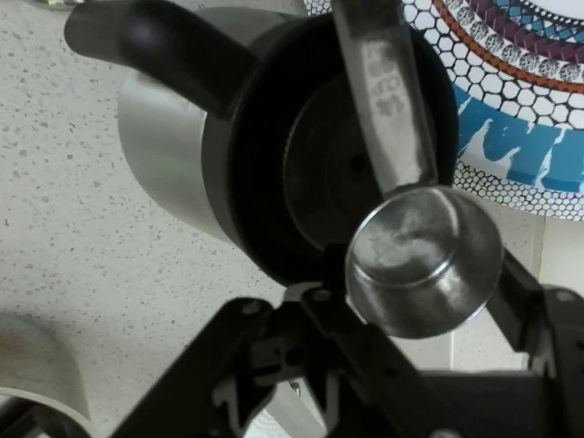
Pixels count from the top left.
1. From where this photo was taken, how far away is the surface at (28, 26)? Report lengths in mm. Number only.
275
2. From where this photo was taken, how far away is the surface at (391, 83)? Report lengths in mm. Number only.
133
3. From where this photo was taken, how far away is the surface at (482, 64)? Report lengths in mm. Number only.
295
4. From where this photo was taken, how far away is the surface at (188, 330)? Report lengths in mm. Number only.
378
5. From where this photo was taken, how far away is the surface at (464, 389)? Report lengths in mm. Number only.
88
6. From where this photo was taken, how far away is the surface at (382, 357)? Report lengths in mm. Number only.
90
